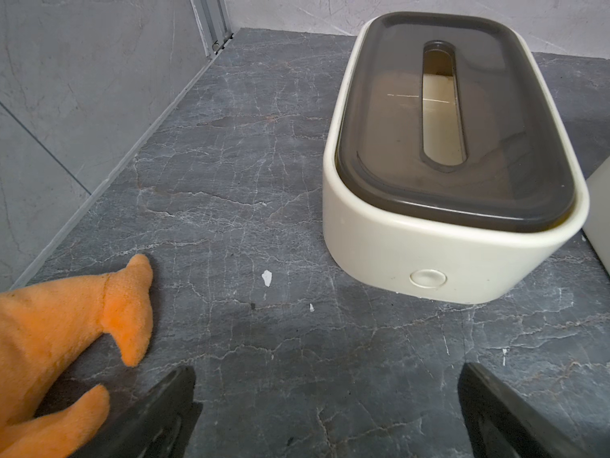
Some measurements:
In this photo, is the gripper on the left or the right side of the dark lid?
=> left
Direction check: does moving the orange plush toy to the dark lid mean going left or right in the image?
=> right
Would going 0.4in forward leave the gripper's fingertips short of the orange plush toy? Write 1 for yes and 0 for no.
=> 1
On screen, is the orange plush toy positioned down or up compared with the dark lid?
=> down
